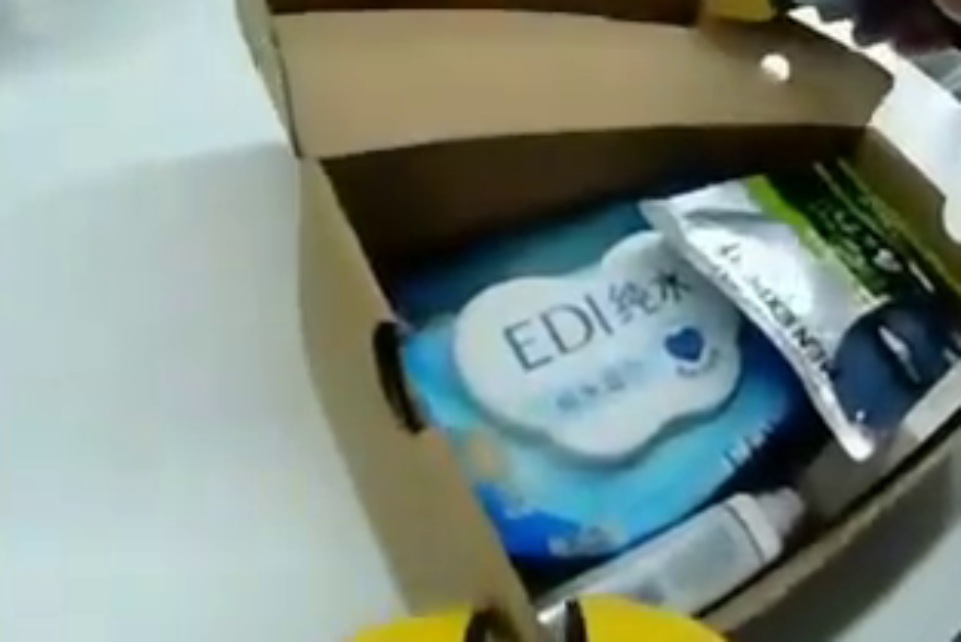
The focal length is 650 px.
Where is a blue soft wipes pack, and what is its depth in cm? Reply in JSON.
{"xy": [603, 391], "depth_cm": 21.4}
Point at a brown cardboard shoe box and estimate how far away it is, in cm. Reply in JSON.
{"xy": [465, 90], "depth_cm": 22.4}
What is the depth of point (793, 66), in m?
0.332
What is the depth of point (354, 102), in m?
0.203
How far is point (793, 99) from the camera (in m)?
0.296
